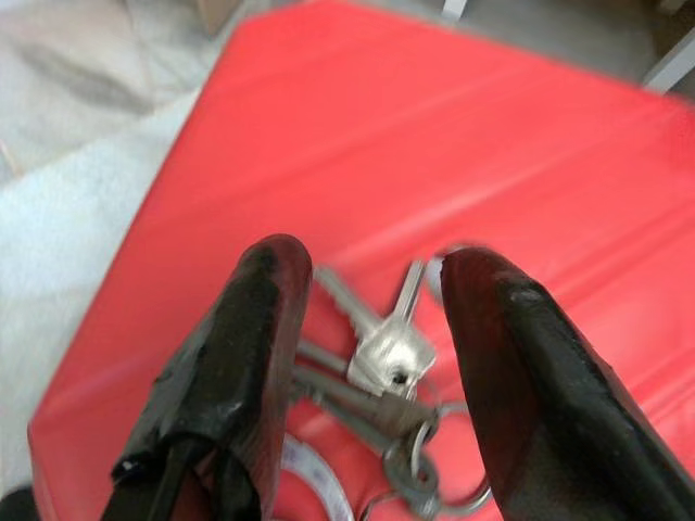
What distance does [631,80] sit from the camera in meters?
0.85

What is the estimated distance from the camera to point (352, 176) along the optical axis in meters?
0.18

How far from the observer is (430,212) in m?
0.18

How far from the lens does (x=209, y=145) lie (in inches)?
7.16

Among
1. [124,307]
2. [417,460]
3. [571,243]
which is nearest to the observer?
[417,460]

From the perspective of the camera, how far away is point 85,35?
77.0 cm

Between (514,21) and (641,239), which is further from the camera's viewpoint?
(514,21)

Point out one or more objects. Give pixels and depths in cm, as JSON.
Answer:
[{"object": "keys", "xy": [390, 369], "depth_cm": 14.5}, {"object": "stool", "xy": [457, 142], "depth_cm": 19.3}]

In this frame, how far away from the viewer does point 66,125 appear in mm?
693

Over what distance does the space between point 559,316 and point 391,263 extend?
102mm

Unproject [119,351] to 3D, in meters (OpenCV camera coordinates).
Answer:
(-0.074, 0.031, 0.145)

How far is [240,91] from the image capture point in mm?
195

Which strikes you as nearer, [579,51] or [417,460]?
[417,460]

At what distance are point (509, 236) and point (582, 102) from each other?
3.49 inches

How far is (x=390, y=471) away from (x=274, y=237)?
0.266 ft

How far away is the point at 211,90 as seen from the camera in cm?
19.5

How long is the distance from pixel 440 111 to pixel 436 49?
0.04 meters

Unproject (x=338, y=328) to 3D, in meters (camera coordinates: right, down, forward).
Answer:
(-0.002, 0.025, 0.155)
